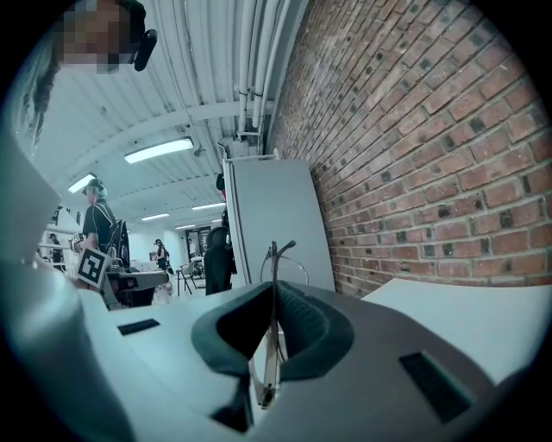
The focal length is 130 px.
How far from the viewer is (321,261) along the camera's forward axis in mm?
720

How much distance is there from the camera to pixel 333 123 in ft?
1.914

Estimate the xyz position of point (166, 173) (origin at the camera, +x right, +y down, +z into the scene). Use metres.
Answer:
(-2.526, -1.057, 2.409)

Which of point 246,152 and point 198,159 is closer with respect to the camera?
point 246,152

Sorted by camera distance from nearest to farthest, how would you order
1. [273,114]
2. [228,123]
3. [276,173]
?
[276,173]
[273,114]
[228,123]

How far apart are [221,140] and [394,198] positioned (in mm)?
2351

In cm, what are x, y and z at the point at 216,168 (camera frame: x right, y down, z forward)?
(-139.6, -120.2, 281.6)

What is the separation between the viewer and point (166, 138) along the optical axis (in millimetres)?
1562

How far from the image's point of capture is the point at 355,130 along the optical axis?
46.8cm

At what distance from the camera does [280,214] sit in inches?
28.51

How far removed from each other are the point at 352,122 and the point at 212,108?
1.784 meters

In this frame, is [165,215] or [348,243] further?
[165,215]

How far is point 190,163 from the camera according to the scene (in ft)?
7.799

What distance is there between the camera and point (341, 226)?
70.3cm

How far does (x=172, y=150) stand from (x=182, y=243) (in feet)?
11.210

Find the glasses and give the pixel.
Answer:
(273, 298)

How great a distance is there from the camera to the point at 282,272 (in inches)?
26.21

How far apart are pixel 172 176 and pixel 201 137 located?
4.895 ft
